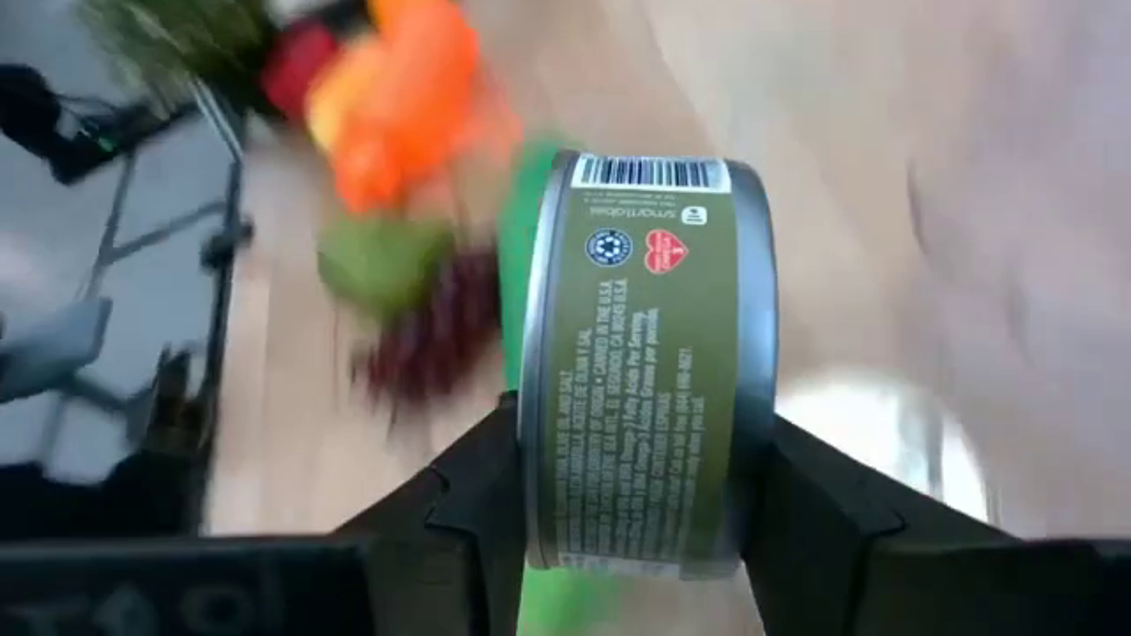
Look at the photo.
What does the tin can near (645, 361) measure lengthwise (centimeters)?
6.9cm.

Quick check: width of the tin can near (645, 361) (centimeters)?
3.6cm.

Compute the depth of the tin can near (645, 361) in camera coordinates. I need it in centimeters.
8.0cm.

